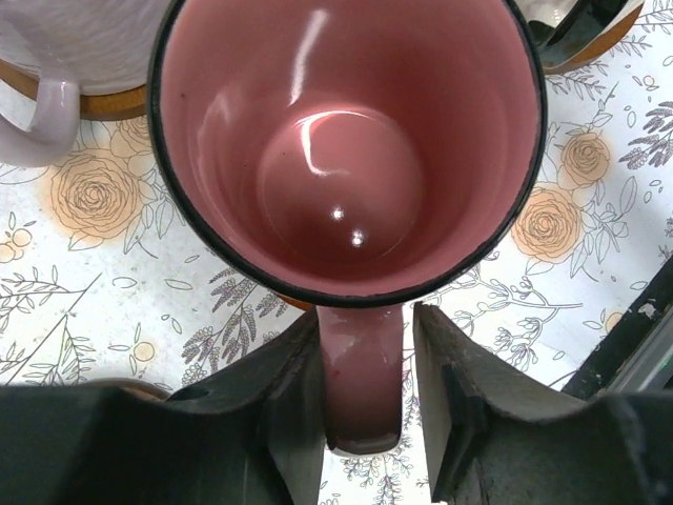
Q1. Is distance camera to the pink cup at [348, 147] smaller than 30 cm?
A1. yes

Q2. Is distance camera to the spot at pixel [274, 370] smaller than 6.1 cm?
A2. no

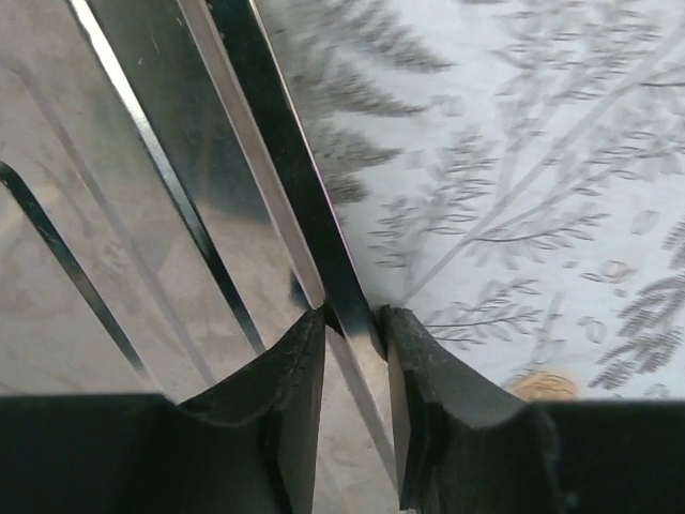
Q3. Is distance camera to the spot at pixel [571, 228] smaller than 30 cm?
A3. yes

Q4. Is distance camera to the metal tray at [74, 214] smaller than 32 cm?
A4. yes

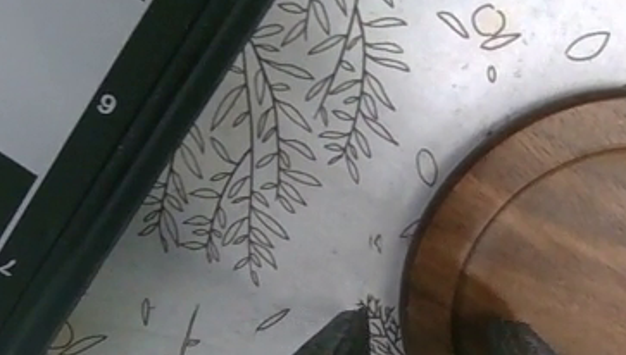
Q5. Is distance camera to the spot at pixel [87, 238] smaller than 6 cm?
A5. no

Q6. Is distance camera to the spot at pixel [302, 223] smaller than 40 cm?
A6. yes

